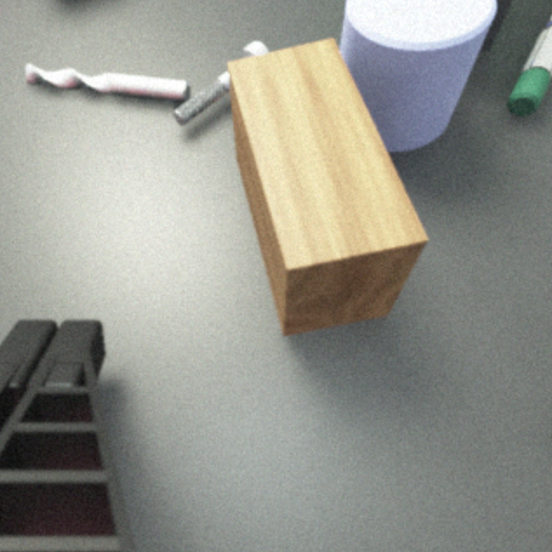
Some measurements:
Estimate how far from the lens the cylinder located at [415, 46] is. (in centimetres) ~12.9 centimeters
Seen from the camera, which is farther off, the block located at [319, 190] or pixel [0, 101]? Pixel [0, 101]
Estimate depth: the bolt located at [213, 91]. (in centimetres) ~16.6 centimeters
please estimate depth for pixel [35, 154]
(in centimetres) ~16.2 centimeters
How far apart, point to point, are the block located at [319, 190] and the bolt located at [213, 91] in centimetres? ~8.0 centimeters
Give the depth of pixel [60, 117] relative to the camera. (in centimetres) ~17.2 centimeters
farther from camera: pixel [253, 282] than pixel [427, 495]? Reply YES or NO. YES
